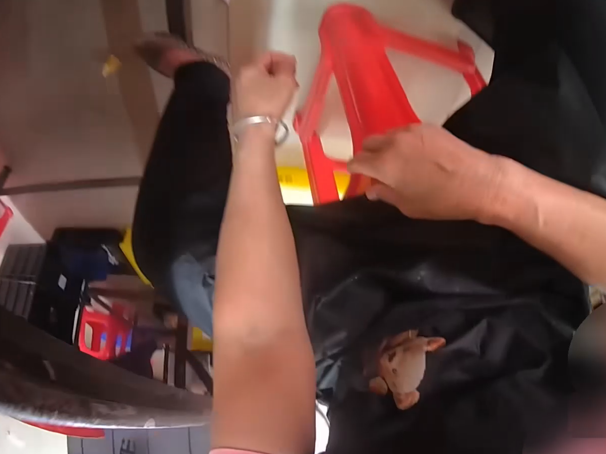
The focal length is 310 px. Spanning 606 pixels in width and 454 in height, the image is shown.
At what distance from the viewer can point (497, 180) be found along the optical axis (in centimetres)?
18.2

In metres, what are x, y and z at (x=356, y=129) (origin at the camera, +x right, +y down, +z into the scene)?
(0.075, -0.143, 0.430)

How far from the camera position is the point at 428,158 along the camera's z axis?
8.13 inches

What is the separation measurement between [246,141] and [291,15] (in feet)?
1.644

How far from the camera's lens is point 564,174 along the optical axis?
0.169 meters

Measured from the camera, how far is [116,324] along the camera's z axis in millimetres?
2081

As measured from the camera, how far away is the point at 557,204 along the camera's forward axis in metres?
0.163

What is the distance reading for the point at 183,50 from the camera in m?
0.454

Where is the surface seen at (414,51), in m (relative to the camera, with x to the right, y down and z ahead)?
(0.207, -0.350, 0.509)

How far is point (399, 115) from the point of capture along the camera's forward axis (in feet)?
1.297

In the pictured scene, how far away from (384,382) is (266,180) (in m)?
0.208

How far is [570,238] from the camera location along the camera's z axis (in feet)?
0.535

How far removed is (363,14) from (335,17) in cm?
6.0

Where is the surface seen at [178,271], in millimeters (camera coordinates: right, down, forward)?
(-125, 43, 290)

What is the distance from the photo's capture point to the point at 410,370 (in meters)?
0.198
